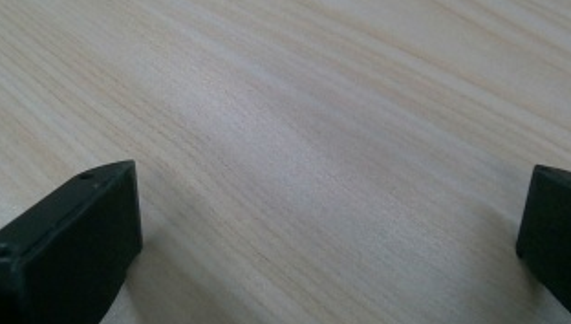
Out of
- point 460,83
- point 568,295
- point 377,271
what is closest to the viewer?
point 568,295

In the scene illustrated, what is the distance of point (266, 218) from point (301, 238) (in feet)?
0.03

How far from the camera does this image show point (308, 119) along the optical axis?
0.11 meters

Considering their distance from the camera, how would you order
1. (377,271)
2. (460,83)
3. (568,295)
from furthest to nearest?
(460,83) > (377,271) > (568,295)

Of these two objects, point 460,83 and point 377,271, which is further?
point 460,83

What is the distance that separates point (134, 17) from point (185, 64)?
0.092 ft

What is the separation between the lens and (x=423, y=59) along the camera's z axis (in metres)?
0.12

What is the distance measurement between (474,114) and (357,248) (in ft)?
0.18

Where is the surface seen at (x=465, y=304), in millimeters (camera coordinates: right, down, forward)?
(42, 33, 93)

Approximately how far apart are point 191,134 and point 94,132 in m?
0.03

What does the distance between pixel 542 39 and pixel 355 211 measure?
87 millimetres

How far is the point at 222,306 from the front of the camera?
0.09m

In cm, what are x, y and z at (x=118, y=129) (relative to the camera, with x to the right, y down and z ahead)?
(-4.8, -0.9, 11.3)

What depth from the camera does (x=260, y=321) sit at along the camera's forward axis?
0.302 ft

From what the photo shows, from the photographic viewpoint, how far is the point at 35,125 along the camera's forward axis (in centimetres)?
11.4

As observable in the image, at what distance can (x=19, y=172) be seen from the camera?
0.11 metres

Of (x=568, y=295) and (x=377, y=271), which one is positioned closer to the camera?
(x=568, y=295)

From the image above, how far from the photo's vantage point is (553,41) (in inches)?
4.97

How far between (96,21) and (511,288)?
0.14m

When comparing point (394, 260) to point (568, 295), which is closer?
point (568, 295)

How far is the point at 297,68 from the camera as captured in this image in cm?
12.2

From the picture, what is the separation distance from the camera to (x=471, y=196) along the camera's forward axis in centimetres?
10.4

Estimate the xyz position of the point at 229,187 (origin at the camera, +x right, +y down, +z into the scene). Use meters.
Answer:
(-0.015, 0.007, 0.106)
